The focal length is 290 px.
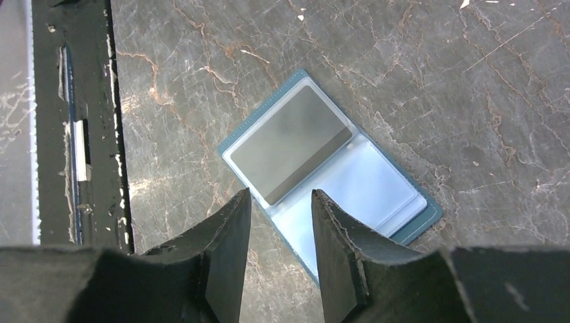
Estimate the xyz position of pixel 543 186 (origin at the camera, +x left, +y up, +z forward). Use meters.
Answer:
(-0.169, -0.016, 0.187)

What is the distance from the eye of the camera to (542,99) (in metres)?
0.194

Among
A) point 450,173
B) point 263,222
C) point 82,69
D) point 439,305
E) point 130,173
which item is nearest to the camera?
point 439,305

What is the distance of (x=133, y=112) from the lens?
30.3 centimetres

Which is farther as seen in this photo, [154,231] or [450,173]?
[154,231]

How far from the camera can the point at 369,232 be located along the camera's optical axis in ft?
0.293

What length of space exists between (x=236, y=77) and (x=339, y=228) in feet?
0.701

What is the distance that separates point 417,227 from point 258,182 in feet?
0.396

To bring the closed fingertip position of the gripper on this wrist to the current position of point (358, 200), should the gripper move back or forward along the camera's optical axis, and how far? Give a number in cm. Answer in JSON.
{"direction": "forward", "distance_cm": 6.2}

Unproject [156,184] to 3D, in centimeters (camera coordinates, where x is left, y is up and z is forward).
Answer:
(12.3, -2.1, 28.0)

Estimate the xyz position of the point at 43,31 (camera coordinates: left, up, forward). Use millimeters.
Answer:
(302, 164, 362)

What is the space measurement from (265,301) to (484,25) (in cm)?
26.8

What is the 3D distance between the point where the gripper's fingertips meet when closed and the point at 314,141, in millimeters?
86

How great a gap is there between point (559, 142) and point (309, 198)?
6.64 inches

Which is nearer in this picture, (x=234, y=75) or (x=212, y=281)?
(x=212, y=281)

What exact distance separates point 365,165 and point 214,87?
0.160m

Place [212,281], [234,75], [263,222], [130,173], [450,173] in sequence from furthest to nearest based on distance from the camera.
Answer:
[130,173]
[234,75]
[263,222]
[450,173]
[212,281]

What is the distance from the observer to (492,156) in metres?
0.199

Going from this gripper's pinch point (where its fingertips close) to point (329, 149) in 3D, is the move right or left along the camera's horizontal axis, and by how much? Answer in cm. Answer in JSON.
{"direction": "right", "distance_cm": 3.6}

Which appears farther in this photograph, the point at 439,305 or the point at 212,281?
the point at 212,281

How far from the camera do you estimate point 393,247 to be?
3.00 inches

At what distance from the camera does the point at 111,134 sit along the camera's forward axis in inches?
12.10

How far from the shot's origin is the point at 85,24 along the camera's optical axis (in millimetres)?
343

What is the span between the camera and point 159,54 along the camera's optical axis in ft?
0.998

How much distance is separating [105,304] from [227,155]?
0.209 m

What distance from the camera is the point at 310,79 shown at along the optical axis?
0.748ft

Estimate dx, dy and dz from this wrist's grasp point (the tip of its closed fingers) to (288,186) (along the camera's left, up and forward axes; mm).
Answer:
(-6, -2, 78)
